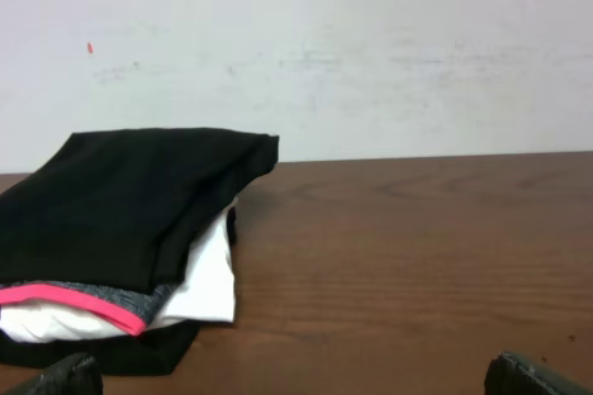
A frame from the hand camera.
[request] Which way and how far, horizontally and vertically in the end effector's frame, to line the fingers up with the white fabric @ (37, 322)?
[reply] Go 18.1 cm left and 11.2 cm down.
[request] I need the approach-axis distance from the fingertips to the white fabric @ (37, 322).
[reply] 15.7 cm more.
